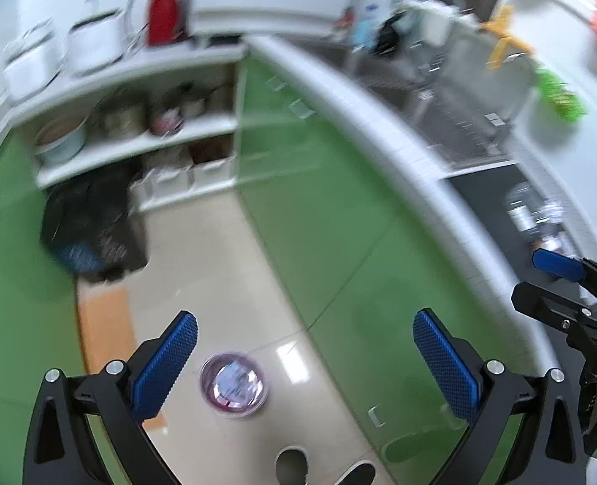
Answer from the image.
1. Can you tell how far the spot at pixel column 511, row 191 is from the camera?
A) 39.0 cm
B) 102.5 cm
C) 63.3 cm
A
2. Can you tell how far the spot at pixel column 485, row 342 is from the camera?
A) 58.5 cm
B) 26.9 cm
B
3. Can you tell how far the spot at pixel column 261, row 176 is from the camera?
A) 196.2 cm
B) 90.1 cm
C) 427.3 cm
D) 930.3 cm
B
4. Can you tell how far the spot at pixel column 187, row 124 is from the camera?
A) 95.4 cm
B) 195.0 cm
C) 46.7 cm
A
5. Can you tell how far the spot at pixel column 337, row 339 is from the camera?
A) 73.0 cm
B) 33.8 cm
A
